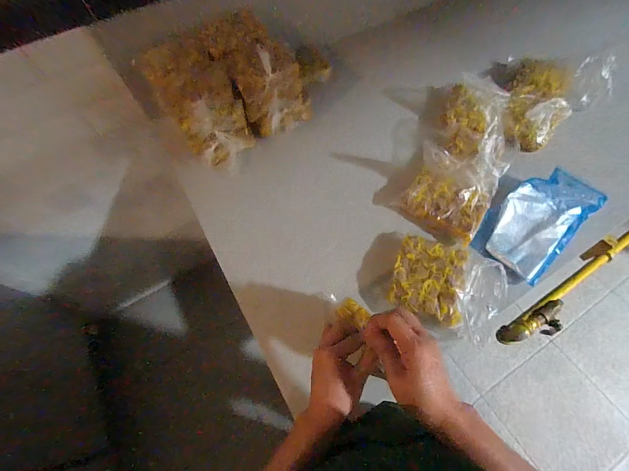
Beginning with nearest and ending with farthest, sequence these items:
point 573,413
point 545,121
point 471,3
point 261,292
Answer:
point 261,292, point 545,121, point 471,3, point 573,413

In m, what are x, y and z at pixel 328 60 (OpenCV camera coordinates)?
(0.041, -0.520, 0.873)

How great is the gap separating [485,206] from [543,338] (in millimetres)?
980

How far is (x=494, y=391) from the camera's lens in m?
1.17

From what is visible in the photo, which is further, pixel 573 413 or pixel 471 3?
pixel 573 413

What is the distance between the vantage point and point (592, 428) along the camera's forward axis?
107.3cm

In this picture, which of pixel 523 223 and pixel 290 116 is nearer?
pixel 523 223

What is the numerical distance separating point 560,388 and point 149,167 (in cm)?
174.5

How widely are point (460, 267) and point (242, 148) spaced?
0.53 meters

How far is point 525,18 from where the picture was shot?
743 millimetres

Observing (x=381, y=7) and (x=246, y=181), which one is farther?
(x=381, y=7)

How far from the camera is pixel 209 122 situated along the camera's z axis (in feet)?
1.88

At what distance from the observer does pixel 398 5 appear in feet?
2.69

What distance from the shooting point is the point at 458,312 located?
19.11 inches

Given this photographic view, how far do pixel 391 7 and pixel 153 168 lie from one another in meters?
0.91

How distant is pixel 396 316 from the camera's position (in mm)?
328

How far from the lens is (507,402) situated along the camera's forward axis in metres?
1.15

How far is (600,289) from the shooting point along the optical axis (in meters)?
1.23

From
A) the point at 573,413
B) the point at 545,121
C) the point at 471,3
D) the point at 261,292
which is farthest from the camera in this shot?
the point at 573,413

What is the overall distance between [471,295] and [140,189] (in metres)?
1.05

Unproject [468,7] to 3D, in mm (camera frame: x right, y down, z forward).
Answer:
(412, -610, 786)

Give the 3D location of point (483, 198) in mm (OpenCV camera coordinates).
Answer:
(333, -73, 579)

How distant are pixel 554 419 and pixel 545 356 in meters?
0.22
